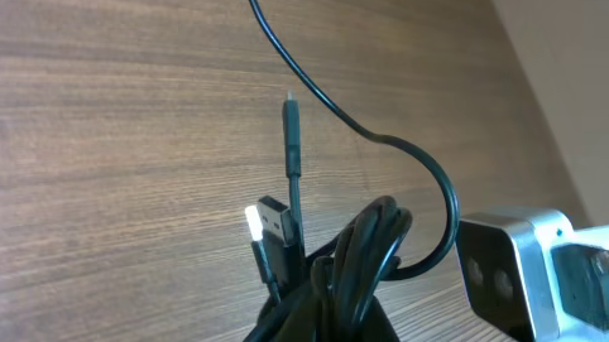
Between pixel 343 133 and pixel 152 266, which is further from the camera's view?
pixel 343 133

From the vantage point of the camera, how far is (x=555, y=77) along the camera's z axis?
710 millimetres

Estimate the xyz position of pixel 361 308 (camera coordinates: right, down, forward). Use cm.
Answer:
(1.2, 2.8, 8.4)

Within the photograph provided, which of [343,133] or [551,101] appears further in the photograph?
[551,101]

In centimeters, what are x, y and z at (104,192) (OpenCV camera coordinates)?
(-14.7, 1.6, 31.6)

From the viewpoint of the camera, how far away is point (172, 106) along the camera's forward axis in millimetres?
367

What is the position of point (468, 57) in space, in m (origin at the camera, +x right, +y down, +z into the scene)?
(0.273, -0.190, 0.661)

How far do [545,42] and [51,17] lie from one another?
75.6 centimetres

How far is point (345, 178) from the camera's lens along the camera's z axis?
43.6 centimetres

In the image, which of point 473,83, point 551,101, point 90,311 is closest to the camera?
point 90,311

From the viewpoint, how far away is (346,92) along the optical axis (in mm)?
483

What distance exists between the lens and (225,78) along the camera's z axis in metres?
0.405

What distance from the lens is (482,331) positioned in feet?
1.496

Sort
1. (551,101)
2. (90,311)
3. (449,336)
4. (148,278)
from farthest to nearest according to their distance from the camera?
1. (551,101)
2. (449,336)
3. (148,278)
4. (90,311)

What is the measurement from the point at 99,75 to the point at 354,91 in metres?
0.269

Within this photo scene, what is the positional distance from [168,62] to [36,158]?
13.6cm

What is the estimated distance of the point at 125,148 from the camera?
0.335 metres

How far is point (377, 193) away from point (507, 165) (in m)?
0.281

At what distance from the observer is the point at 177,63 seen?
1.262 feet

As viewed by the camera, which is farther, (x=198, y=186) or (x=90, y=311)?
(x=198, y=186)

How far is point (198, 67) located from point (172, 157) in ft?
0.318

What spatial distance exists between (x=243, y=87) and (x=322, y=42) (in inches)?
5.38

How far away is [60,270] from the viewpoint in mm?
285
